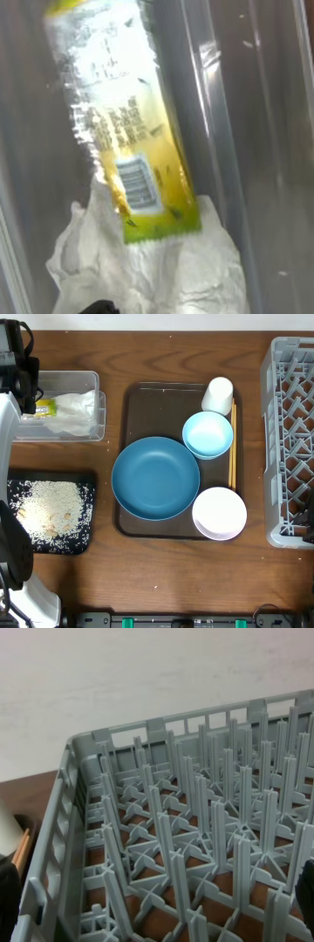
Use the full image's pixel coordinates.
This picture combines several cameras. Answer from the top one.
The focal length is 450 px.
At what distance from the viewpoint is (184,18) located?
0.876 ft

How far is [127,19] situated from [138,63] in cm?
2.0

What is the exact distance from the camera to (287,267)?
30.7 centimetres

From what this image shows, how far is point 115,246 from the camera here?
232 mm

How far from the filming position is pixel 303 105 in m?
0.300

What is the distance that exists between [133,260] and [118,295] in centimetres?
1.9

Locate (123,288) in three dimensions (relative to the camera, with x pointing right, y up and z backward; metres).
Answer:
(-0.016, -0.067, -0.232)

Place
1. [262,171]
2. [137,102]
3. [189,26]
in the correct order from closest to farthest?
[137,102]
[189,26]
[262,171]

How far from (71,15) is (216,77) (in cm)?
9.9

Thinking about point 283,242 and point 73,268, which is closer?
point 73,268

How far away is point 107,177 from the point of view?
0.224 m

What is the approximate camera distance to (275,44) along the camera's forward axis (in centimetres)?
29.0

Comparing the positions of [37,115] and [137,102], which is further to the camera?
[37,115]

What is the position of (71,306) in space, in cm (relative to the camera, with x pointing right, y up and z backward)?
(-4.2, -7.6, -23.7)

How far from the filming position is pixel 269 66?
0.290 meters

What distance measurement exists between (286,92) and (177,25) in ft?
0.285

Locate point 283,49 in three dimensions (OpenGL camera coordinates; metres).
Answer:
(0.085, 0.073, -0.292)

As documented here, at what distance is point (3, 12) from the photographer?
23.7cm

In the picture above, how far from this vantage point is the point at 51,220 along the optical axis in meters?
0.252

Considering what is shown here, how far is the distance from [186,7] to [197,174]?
0.329ft

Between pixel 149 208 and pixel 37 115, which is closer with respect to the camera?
pixel 149 208

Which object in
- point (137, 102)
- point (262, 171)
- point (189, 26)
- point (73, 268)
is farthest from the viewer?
point (262, 171)

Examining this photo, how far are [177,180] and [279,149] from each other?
106mm
